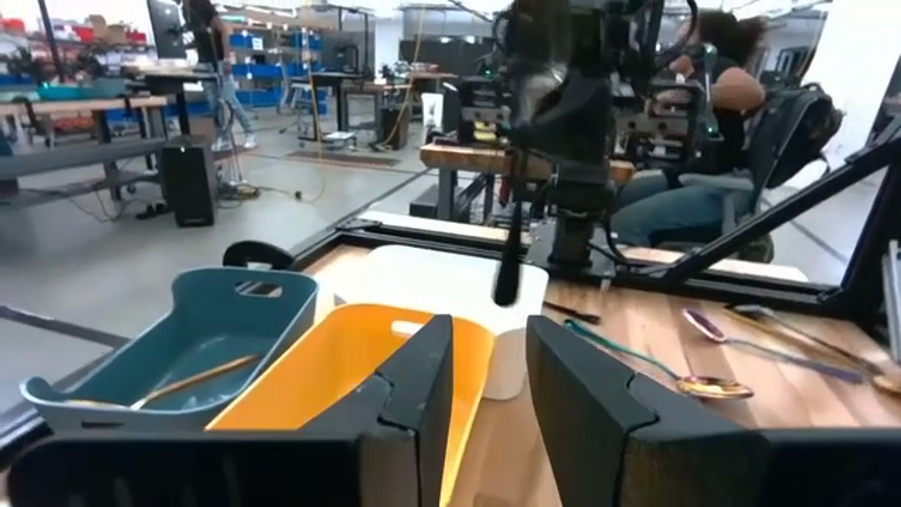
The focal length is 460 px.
If a strip of tape covers one side edge of the picture far enough to hide the teal handle at (642, 358) but not the gold spoon at (232, 365), which edge is it on: right or left?
right

Suppose a gust pushed the gold spoon at (232, 365) rightward in the camera's view. Would that bring it nearer to the teal handle at (642, 358) side to side?
yes

